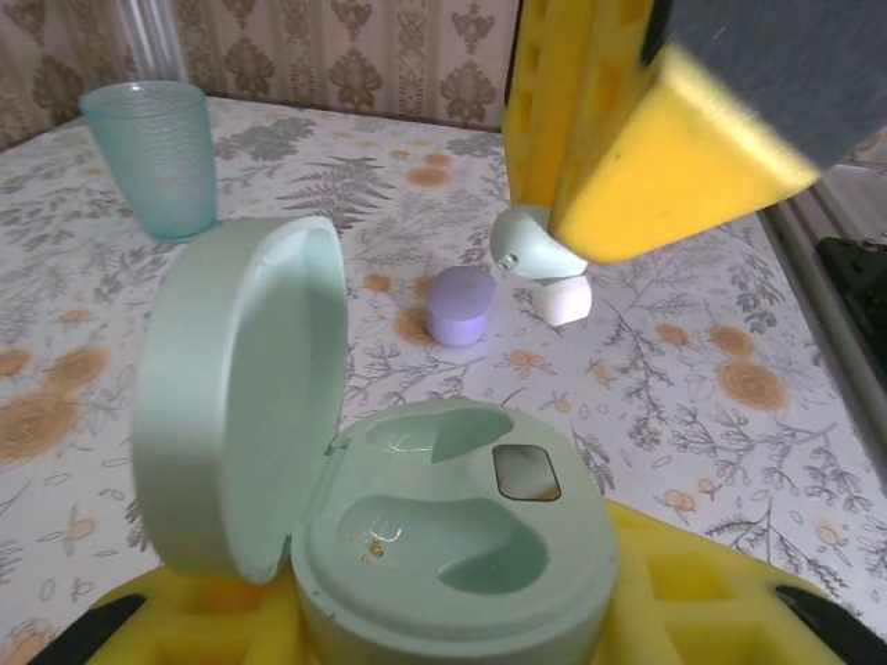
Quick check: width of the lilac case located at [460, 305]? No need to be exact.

4 cm

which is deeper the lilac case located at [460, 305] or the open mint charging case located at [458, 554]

The more distant is the lilac case.

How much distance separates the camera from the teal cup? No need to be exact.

35 cm or so.

